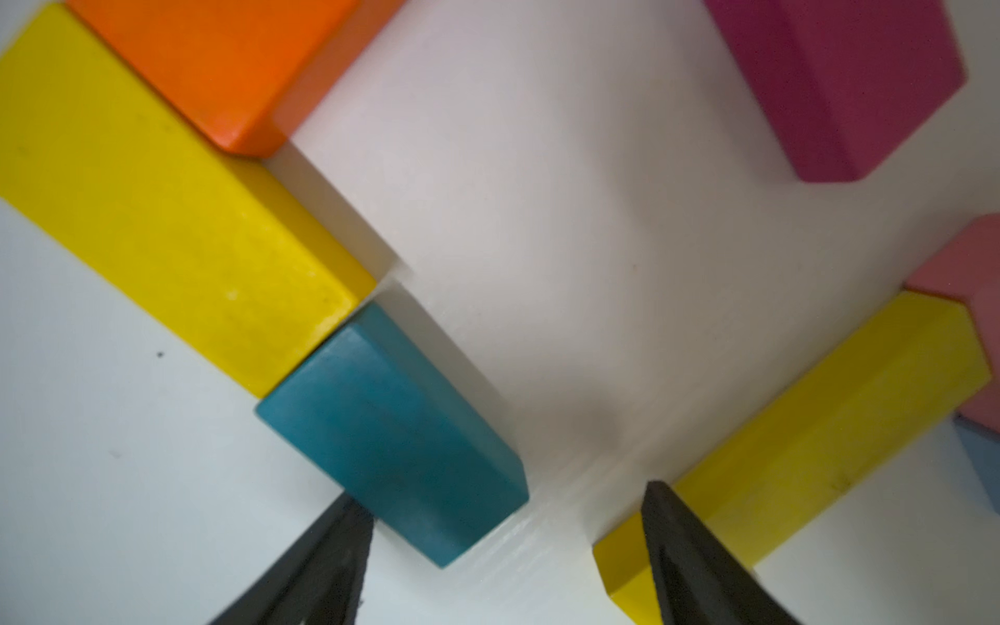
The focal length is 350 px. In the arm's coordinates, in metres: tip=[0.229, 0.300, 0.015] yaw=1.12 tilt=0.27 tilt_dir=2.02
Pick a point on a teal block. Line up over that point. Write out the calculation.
Teal block: pixel (390, 432)
Spot straight below the gripper: (502, 509)
Error right in the picture ≈ -0.026 m
Error up in the picture ≈ 0.029 m
Picture right, in the arm's axes = (cos(yaw), sin(yaw)) = (cos(1.12), sin(1.12)) = (0.436, 0.900)
Picture up, in the arm's axes = (-sin(yaw), cos(yaw)) = (-0.900, 0.436)
Move = error right × picture right + error up × picture up = -0.026 × (0.436, 0.900) + 0.029 × (-0.900, 0.436) = (-0.037, -0.011) m
Target = tip + move = (0.229, 0.300) + (-0.037, -0.011) = (0.192, 0.289) m
Distance to move = √((-0.037)² + (-0.011)²) = 0.039 m
Already lined up (within 0.02 m)? 0.039 ≥ 0.02, so no
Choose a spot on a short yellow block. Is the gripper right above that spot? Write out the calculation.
Short yellow block: pixel (174, 215)
Spot straight below the gripper: (502, 509)
Error right in the picture ≈ -0.061 m
Error up in the picture ≈ 0.073 m
Picture right, in the arm's axes = (cos(yaw), sin(yaw)) = (cos(1.12), sin(1.12)) = (0.436, 0.900)
Picture up, in the arm's axes = (-sin(yaw), cos(yaw)) = (-0.900, 0.436)
Move = error right × picture right + error up × picture up = -0.061 × (0.436, 0.900) + 0.073 × (-0.900, 0.436) = (-0.092, -0.023) m
Target = tip + move = (0.229, 0.300) + (-0.092, -0.023) = (0.137, 0.277) m
Distance to move = √((-0.092)² + (-0.023)²) = 0.095 m
Lined up (within 0.02 m)? 0.095 ≥ 0.02, so no
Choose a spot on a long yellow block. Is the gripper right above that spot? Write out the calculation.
Long yellow block: pixel (812, 432)
Spot straight below the gripper: (502, 509)
Error right in the picture ≈ 0.086 m
Error up in the picture ≈ 0.018 m
Picture right, in the arm's axes = (cos(yaw), sin(yaw)) = (cos(1.12), sin(1.12)) = (0.436, 0.900)
Picture up, in the arm's axes = (-sin(yaw), cos(yaw)) = (-0.900, 0.436)
Move = error right × picture right + error up × picture up = 0.086 × (0.436, 0.900) + 0.018 × (-0.900, 0.436) = (0.021, 0.085) m
Target = tip + move = (0.229, 0.300) + (0.021, 0.085) = (0.250, 0.385) m
Distance to move = √(0.021² + 0.085²) = 0.088 m
Lined up (within 0.02 m)? 0.088 ≥ 0.02, so no
